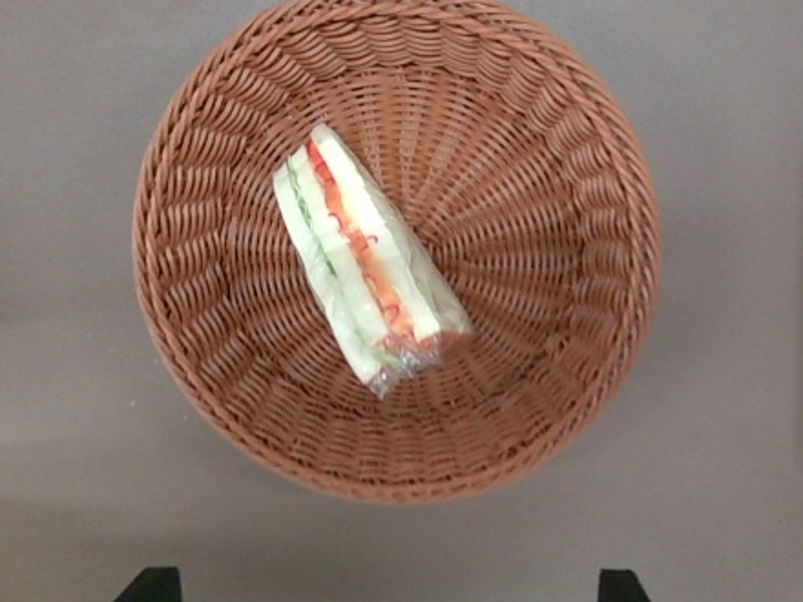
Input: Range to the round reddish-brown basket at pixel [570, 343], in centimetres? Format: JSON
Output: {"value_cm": 44.0}
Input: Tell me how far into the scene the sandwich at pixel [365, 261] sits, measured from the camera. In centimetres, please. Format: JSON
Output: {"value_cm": 34.9}
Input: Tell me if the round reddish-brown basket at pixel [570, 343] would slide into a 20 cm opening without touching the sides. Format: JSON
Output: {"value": false}
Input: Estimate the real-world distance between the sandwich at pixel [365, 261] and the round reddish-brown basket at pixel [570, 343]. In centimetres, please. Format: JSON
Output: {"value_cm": 15.3}
